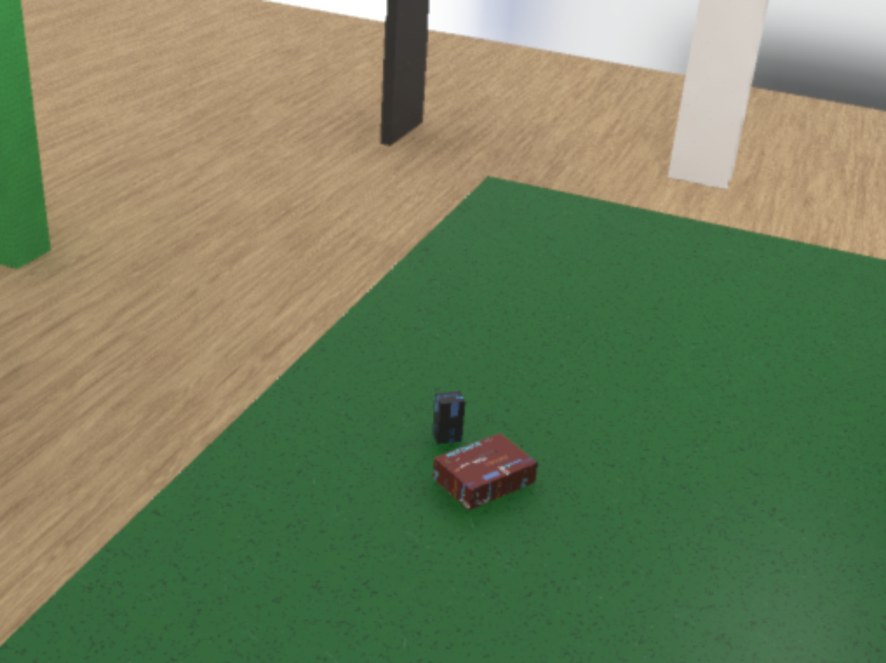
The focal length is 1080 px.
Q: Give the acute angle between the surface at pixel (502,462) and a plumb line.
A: 90 degrees
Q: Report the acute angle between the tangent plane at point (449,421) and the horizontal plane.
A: 90 degrees
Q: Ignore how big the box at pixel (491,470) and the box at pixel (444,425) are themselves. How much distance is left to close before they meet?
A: 4 centimetres
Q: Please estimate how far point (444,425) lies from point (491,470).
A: 9 centimetres
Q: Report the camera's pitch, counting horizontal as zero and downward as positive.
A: 29 degrees
